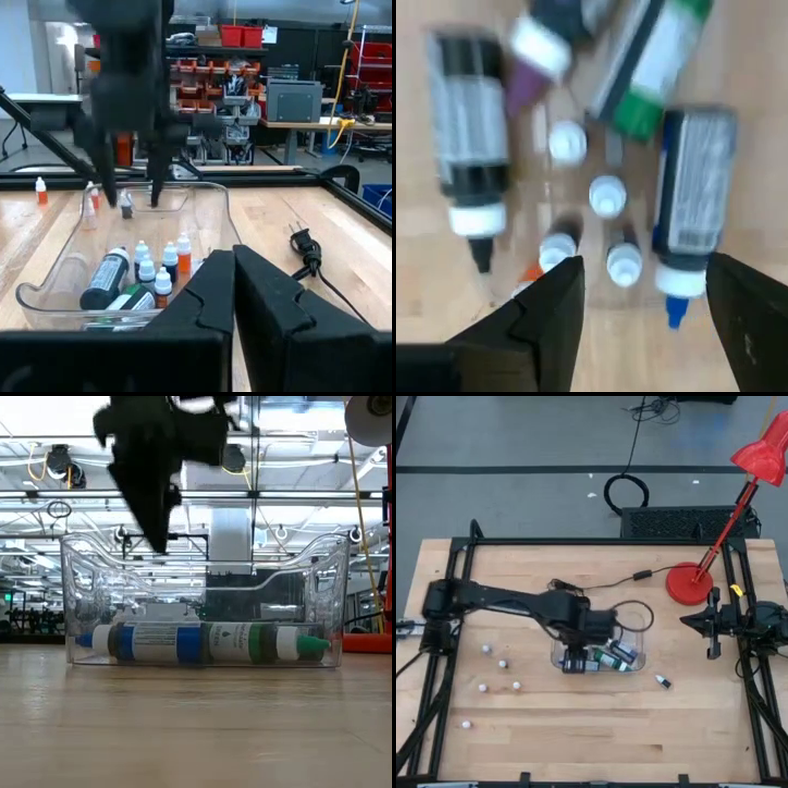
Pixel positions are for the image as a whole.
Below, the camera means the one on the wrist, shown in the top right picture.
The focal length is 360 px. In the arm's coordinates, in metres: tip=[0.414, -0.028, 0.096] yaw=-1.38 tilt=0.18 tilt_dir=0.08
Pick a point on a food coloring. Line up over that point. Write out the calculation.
Food coloring: at (609, 198)
Going straight down, the gripper lands at: (624, 206)
Error right in the picture ≈ -0.009 m
Error up in the picture ≈ 0.009 m
Picture right, in the arm's axes = (cos(yaw), sin(yaw)) = (cos(-1.38), sin(-1.38)) = (0.190, -0.982)
Picture up, in the arm's axes = (-sin(yaw), cos(yaw)) = (0.982, 0.190)
Move = error right * picture right + error up * picture up = -0.009 * (0.190, -0.982) + 0.009 * (0.982, 0.190) = (0.007, 0.011) m
Target = tip + move = (0.414, -0.028) + (0.007, 0.011) = (0.421, -0.017) m
Distance to move = sqrt(0.007^2 + 0.011^2) = 0.013 m
Lined up before the move (within 0.02 m)? 0.013 < 0.02, so yes
